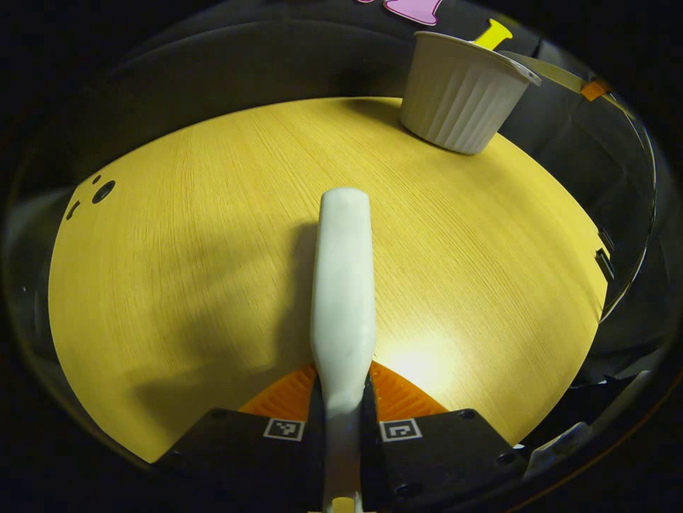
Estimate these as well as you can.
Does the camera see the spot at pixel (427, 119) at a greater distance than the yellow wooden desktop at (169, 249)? yes
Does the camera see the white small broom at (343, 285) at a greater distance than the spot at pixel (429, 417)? yes
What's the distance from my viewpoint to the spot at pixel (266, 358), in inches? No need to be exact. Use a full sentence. The spot at pixel (266, 358) appears at a camera distance of 5 in.
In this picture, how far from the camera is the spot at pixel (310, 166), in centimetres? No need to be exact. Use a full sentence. In camera coordinates, the spot at pixel (310, 166) has a depth of 23 cm.
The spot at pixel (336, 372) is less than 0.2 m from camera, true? yes
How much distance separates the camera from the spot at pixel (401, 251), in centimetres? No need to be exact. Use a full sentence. The spot at pixel (401, 251) appears at a camera distance of 19 cm.
